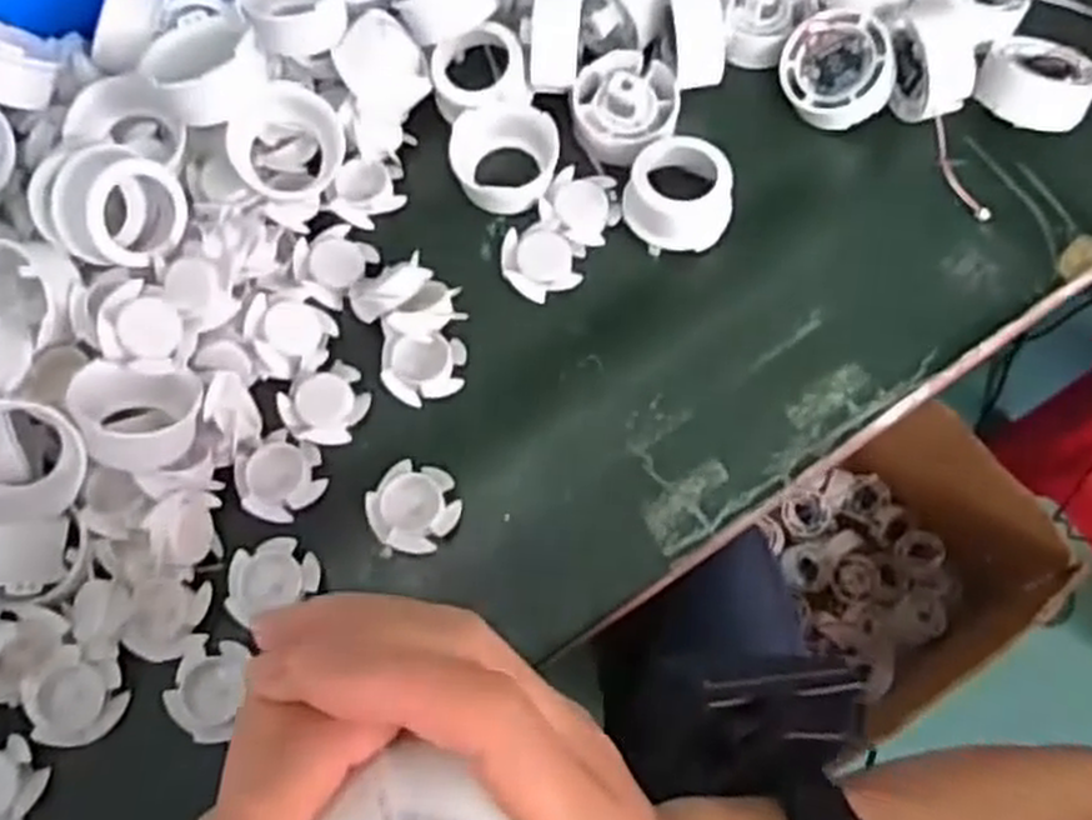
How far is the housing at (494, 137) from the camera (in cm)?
49.3
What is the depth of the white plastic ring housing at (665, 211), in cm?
48.7
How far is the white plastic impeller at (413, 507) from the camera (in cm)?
44.1
